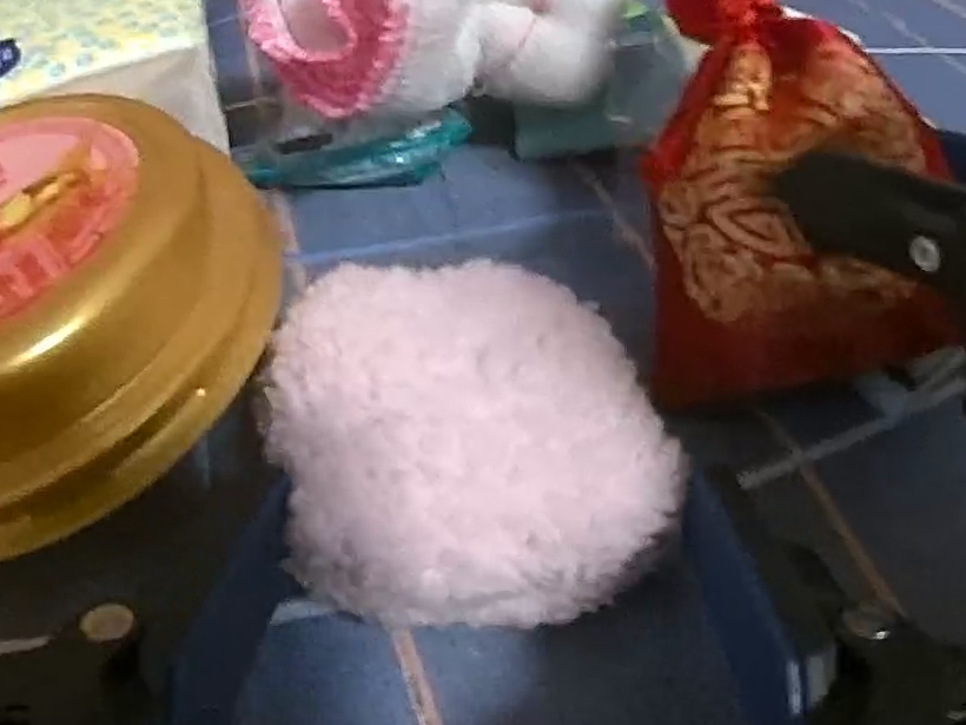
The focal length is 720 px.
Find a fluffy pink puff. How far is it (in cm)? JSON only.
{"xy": [474, 447], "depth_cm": 10.2}
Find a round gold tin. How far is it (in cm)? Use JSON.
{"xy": [48, 298], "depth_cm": 9.8}
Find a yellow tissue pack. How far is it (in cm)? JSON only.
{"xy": [107, 21], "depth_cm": 17.5}
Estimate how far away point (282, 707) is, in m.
0.103
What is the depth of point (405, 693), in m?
0.107
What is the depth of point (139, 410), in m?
0.101
